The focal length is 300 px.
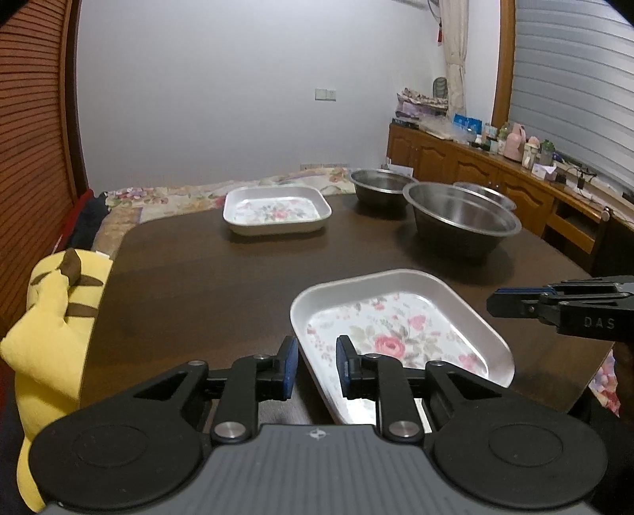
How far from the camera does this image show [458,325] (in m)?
0.23

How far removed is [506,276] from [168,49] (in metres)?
2.25

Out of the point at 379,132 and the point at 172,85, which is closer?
the point at 172,85

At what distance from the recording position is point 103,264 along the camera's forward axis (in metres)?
0.46

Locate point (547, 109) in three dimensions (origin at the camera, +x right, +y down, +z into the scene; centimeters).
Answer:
(149.1, -109.1, 125.5)

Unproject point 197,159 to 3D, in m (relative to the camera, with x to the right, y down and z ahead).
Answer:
(-0.895, -0.846, 1.909)

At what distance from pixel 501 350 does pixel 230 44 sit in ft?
7.35

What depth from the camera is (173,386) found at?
8.2cm

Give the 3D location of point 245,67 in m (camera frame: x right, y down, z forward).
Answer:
(-0.526, -1.460, 1.638)

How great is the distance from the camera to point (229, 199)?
0.44 metres

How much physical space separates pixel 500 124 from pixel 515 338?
2.12m

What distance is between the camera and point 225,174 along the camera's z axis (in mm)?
2053

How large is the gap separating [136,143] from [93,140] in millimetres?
369

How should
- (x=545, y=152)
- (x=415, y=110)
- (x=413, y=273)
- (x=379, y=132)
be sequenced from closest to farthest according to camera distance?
(x=413, y=273)
(x=545, y=152)
(x=415, y=110)
(x=379, y=132)

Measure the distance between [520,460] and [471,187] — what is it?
0.61 metres

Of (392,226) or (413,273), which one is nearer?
(413,273)

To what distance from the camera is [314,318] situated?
23.7cm

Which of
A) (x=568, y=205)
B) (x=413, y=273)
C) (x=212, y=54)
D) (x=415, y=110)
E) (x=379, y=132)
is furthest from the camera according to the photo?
(x=379, y=132)

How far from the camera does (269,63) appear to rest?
5.504 feet

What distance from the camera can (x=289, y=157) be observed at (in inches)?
84.71

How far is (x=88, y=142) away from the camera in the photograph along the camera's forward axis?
58.21 inches

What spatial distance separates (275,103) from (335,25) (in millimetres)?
803

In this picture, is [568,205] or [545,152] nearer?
[568,205]
